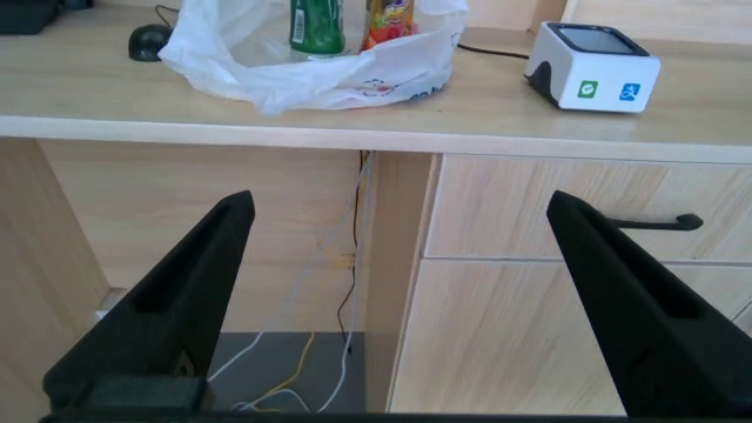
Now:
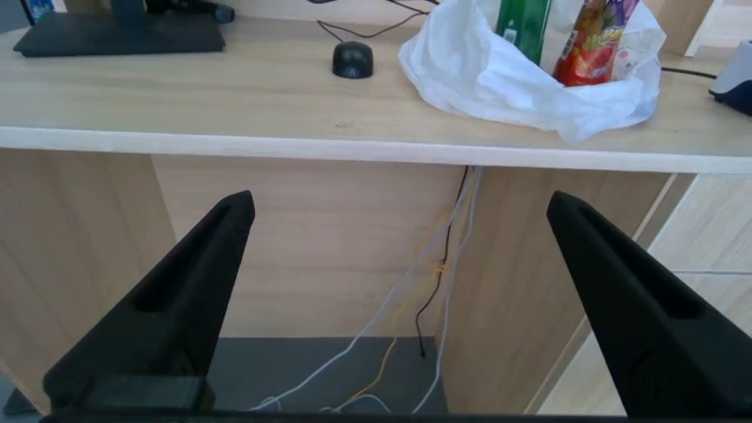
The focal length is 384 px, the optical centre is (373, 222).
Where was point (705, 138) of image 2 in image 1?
[463, 116]
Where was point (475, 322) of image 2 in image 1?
[371, 316]
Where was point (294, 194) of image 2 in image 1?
[193, 185]
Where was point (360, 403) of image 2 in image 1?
[277, 398]
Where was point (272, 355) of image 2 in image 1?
hidden
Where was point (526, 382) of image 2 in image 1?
[385, 375]
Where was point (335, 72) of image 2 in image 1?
[131, 55]
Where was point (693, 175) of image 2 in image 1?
[441, 154]
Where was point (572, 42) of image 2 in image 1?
[365, 23]
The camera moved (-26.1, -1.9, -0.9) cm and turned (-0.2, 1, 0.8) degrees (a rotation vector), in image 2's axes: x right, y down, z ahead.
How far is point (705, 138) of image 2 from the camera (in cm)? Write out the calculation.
Match in image 1: (463, 116)
Lens distortion: small
Corrected for the turn = (463, 116) rotated by (0.2, -1, -0.8) degrees = (455, 114)
Parallax in x = 455 − 705 = -250 px
Pixels from centre = 455 − 373 = 82 px
Depth = (focal length × move right − pixels from centre × move ahead) ÷ parallax = (384 × (-26.1) − 82 × (-0.9)) ÷ (-250) = (-10022.4 − (-73.8)) ÷ (-250) = -9948.6 ÷ (-250) = 39.8 cm
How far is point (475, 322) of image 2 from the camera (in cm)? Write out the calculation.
Match in image 1: (371, 316)
Lens distortion: small
Corrected for the turn = (371, 316) rotated by (0.2, -1, -0.8) degrees = (366, 315)
Parallax in x = 366 − 475 = -109 px
Pixels from centre = 366 − 373 = -7 px
Depth = (focal length × move right − pixels from centre × move ahead) ÷ parallax = (384 × (-26.1) − (-7) × (-0.9)) ÷ (-109) = (-10022.4 − 6.3) ÷ (-109) = -10028.7 ÷ (-109) = 92.0 cm
